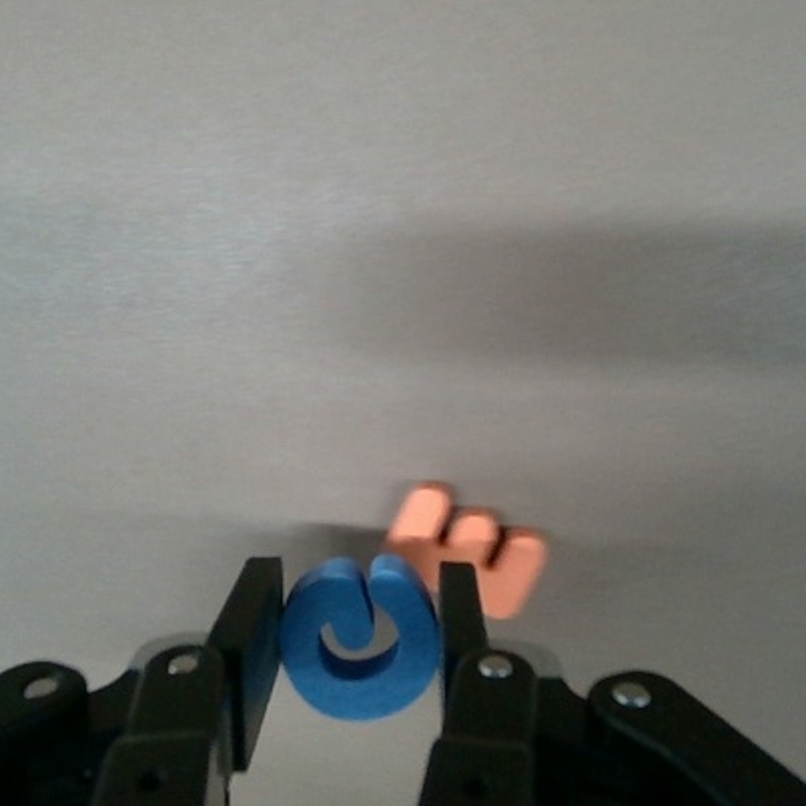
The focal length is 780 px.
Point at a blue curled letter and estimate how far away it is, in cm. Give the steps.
Pixel: (375, 686)
Edges: (360, 574), (360, 718)
Size in the image = 718 - 574 = 144 px
Actual size ~ 2.8 cm
Distance = focal length * actual size / size in the image = 780 * 2.8 / 144 = 15.2 cm
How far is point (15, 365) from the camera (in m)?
0.184
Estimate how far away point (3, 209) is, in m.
0.181
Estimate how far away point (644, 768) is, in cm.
9.9
